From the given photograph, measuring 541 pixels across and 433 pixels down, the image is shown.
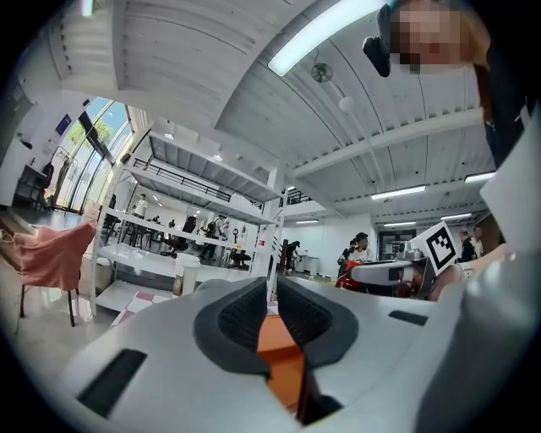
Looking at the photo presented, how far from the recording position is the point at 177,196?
140.9cm

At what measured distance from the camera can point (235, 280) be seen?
4.605 ft

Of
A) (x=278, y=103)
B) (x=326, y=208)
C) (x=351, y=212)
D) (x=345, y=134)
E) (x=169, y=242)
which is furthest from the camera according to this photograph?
(x=351, y=212)

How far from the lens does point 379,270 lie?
14.3 cm

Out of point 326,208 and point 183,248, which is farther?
point 326,208

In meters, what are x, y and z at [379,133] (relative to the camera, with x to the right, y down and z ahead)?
(1.647, -1.262, 1.385)

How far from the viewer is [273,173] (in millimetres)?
2481

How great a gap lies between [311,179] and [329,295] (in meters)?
3.30

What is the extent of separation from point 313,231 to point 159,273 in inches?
203.22

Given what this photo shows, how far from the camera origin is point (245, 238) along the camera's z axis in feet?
14.38

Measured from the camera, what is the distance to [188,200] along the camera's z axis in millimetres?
1460

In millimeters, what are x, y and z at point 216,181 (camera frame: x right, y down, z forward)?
(-788, -510, 1758)

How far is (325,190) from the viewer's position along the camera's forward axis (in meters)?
3.43

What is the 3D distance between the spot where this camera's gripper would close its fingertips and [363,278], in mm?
147

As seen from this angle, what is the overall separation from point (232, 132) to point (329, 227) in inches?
178.53

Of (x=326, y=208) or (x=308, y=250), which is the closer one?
(x=326, y=208)

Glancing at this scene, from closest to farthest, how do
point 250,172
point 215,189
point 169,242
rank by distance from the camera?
point 169,242
point 215,189
point 250,172

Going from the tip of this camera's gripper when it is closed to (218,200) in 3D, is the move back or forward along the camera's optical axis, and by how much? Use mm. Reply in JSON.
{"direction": "forward", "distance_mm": 1177}

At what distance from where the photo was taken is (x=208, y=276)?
1.27m

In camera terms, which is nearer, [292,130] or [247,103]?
[247,103]

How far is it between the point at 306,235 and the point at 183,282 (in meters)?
5.37

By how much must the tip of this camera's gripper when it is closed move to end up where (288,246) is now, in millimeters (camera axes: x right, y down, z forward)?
(719, 1176, 4932)

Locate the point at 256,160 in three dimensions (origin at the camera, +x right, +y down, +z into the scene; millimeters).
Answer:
(-270, -1074, 2328)

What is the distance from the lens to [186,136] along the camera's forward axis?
5164 mm

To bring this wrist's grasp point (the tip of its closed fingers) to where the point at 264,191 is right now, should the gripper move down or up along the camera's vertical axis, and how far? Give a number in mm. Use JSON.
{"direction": "up", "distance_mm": 414}

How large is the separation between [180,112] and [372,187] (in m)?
4.24

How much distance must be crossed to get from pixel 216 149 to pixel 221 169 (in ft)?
20.26
